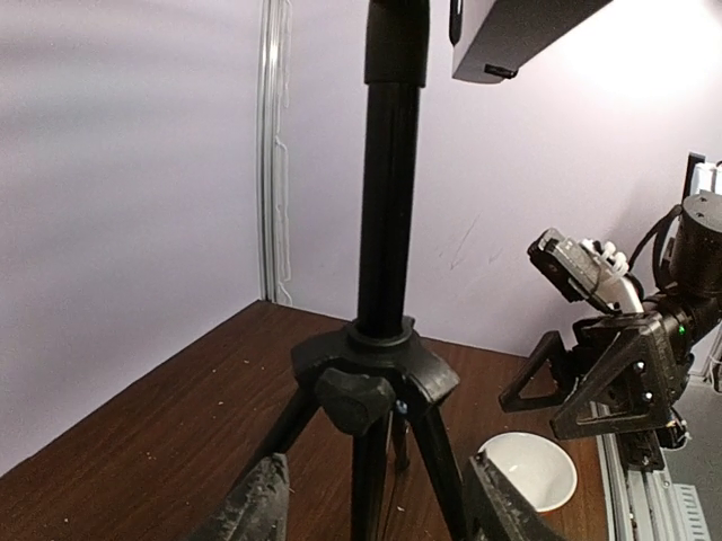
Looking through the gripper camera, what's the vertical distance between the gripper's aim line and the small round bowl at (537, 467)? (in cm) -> down 26.9 cm
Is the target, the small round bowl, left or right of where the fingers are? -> right
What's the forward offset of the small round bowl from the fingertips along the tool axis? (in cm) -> about 19.2 cm
